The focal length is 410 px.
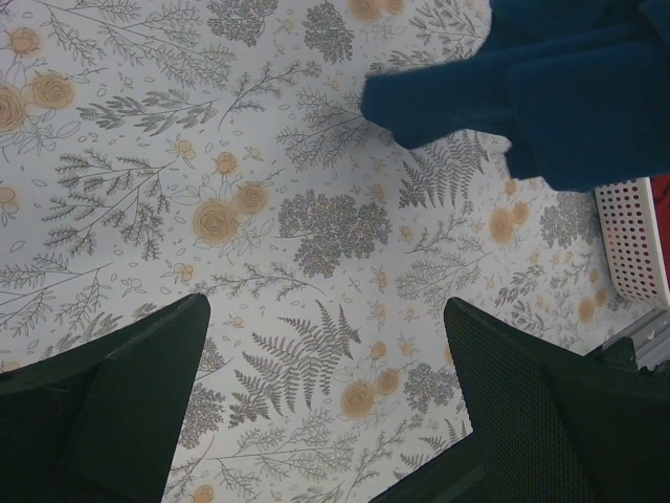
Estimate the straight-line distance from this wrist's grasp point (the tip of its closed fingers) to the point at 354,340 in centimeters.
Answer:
29.9

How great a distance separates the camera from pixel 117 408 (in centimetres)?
8.8

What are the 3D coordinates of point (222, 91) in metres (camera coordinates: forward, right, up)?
(0.375, -0.096, 0.150)

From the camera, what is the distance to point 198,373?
0.367 meters

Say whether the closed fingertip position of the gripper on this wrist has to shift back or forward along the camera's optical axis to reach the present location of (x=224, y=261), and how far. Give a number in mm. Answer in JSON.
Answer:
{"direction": "forward", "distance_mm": 227}

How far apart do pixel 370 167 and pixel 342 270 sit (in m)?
0.116

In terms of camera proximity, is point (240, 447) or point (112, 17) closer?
point (112, 17)

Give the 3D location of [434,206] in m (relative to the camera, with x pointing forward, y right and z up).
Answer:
(0.486, 0.128, 0.057)

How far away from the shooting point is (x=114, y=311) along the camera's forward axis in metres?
0.337

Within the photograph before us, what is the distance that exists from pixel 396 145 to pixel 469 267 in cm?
17.8

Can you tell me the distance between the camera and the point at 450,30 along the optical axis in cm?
49.5

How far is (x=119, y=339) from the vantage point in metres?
0.100

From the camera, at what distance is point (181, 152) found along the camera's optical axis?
14.17 inches

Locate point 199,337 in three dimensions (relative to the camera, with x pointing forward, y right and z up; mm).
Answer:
(144, -45, -29)

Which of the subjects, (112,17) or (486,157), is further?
(486,157)

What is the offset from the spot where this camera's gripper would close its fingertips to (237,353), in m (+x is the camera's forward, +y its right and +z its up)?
(0.233, -0.082, -0.074)

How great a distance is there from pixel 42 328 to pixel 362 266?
292 mm

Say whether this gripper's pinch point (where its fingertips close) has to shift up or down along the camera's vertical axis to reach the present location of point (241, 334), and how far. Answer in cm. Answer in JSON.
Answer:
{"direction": "down", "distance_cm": 5.6}

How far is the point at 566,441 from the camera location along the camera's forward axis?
0.072 metres

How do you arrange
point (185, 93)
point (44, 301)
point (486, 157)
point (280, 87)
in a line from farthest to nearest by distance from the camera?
point (486, 157), point (280, 87), point (185, 93), point (44, 301)

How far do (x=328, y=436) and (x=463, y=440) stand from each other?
0.192m

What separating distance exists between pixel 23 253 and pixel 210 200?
149 mm

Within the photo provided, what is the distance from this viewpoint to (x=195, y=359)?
0.138m

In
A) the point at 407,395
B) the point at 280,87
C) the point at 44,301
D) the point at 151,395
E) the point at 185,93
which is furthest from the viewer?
the point at 407,395

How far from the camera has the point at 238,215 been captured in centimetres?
38.2

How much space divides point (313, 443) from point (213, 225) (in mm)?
241
